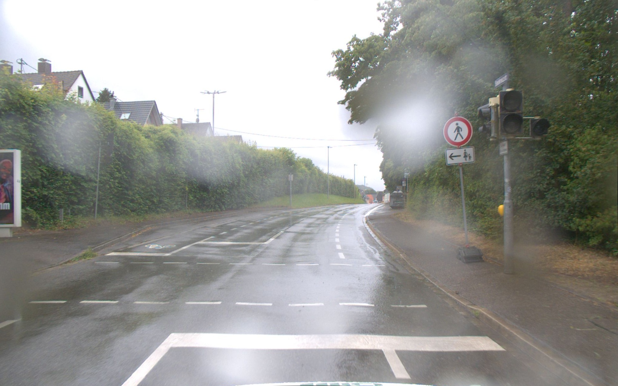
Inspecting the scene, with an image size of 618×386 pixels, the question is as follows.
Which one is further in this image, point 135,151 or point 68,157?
point 135,151

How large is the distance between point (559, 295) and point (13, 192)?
1253 centimetres

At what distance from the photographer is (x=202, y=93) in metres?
37.4

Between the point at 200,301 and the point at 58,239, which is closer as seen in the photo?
the point at 200,301

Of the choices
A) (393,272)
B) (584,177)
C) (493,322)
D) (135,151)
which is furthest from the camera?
(135,151)

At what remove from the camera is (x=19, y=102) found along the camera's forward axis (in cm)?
1466

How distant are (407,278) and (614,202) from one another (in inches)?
163

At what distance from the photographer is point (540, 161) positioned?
1033 cm

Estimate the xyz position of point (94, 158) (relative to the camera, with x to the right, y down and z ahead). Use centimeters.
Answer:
(-815, -111, 1927)

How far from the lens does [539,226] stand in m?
10.8

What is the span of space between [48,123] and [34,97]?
36.6 inches

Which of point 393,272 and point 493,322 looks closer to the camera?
point 493,322

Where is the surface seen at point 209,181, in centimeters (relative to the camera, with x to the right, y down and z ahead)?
(-637, -47, 3176)

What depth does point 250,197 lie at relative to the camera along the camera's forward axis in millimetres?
42608

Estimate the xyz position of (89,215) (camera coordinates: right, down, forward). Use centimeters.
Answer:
(-852, 93, 1971)

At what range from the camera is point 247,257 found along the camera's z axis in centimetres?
1218

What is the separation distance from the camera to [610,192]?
31.5ft

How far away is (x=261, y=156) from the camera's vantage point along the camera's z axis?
4417 cm

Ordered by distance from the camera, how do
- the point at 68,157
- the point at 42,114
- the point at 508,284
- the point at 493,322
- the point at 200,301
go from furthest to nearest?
the point at 68,157 → the point at 42,114 → the point at 508,284 → the point at 200,301 → the point at 493,322

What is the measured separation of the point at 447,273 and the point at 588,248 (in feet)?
9.07

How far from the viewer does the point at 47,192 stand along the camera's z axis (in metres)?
16.5

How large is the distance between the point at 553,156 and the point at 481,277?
131 inches

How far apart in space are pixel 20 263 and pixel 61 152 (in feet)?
24.5
